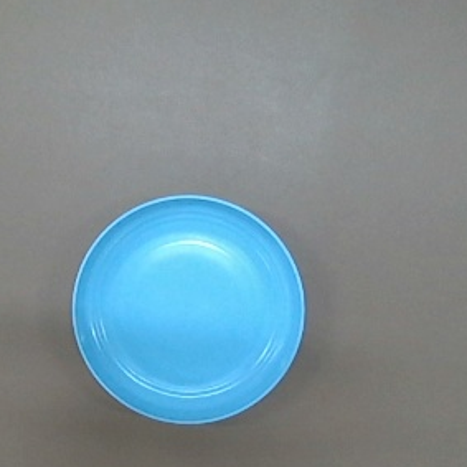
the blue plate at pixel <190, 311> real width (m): 0.198
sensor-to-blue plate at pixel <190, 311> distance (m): 0.562
